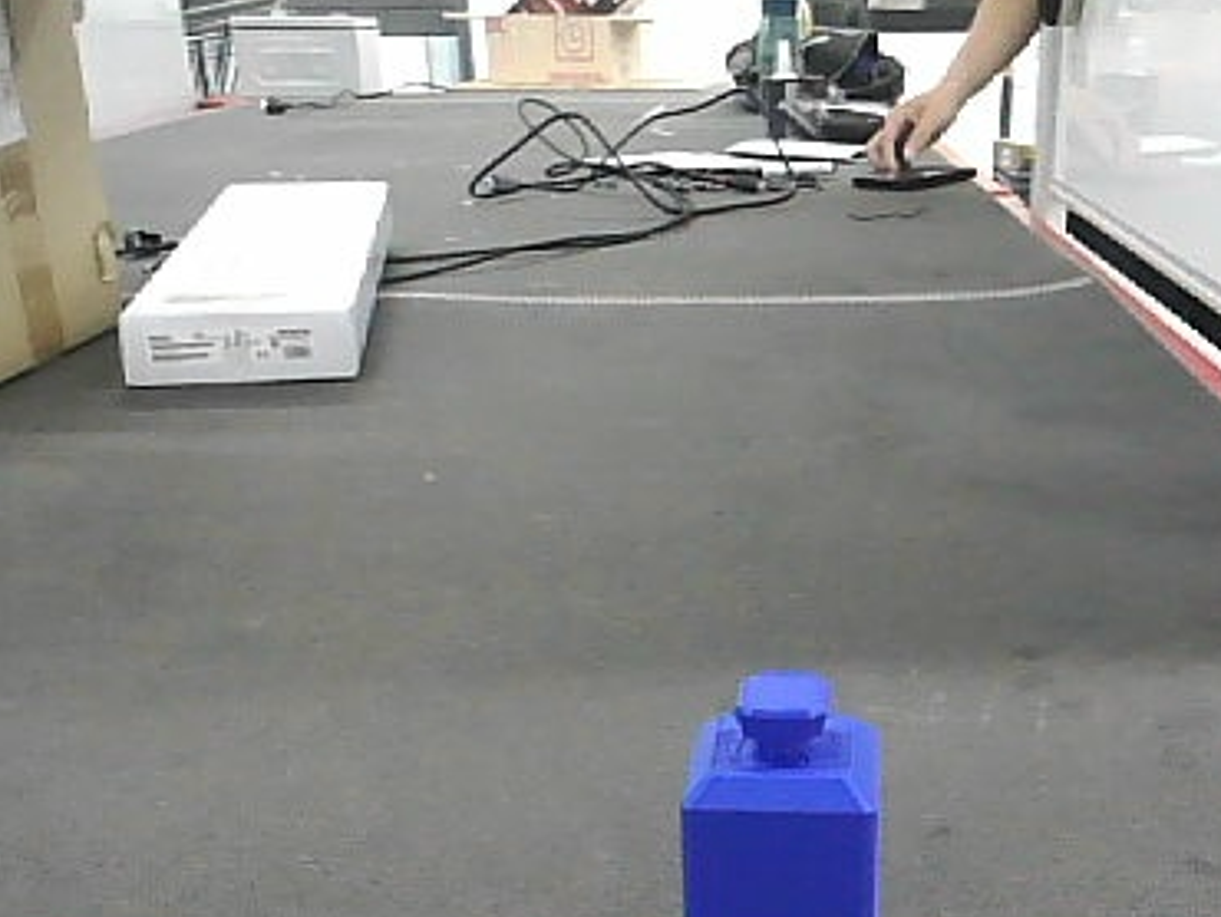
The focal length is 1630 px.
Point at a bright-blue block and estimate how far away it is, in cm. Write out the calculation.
Position in the image: (783, 790)
Opposite edges: (684, 836), (879, 836)
Size in the image = 879 − 684 = 195 px
Real size ≈ 4.6 cm
Distance = focal length × real size ÷ size in the image = 1630 × 4.6 ÷ 195 = 38.5 cm
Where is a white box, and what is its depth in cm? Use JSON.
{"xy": [265, 295], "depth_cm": 107.4}
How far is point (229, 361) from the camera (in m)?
1.04
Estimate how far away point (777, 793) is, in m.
0.38
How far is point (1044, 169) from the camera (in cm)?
180.6
